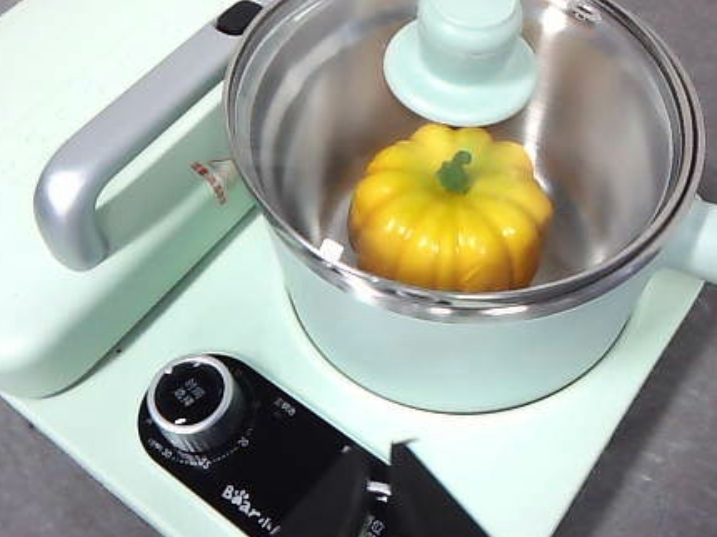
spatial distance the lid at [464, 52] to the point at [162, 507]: 7.6 inches
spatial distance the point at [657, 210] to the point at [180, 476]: 7.7 inches
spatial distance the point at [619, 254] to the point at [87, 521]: 10.1 inches
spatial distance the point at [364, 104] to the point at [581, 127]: 3.4 inches
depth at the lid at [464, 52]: 9.0 inches
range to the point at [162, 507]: 11.1 inches
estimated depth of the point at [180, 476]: 11.2 inches
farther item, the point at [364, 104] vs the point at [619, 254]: the point at [364, 104]
